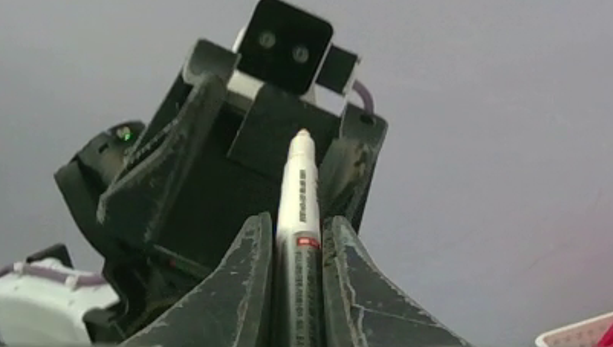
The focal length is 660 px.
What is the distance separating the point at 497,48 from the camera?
792 mm

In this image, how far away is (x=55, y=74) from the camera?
28.39 inches

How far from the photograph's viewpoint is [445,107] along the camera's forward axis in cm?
79.7

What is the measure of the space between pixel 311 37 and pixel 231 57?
0.167 feet

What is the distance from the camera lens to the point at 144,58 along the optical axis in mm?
732

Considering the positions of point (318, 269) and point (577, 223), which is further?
point (577, 223)

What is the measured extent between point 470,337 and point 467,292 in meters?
0.061

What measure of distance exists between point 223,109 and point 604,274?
2.459 feet

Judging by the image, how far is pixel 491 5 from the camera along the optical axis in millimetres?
780

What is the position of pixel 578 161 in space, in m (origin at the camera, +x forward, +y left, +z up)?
(0.839, -0.347, 0.016)

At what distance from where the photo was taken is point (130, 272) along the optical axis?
0.366m

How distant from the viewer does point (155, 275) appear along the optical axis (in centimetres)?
34.4

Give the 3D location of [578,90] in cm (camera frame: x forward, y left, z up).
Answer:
(82.0, -34.0, 10.3)

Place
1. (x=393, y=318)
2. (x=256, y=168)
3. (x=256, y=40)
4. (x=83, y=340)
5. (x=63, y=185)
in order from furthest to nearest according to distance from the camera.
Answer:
(x=83, y=340) > (x=63, y=185) > (x=256, y=40) > (x=256, y=168) > (x=393, y=318)

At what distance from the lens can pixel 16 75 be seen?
71.5cm

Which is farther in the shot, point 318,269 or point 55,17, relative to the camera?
point 55,17

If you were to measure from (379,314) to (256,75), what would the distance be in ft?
0.813

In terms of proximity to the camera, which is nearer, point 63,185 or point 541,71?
point 63,185

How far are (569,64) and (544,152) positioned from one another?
0.366ft

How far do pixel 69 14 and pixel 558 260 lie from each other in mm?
669

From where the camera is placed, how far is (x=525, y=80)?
31.73 inches

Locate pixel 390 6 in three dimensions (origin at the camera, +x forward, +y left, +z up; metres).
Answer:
(0.762, -0.098, 0.194)

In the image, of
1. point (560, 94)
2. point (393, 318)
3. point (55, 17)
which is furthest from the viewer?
point (560, 94)
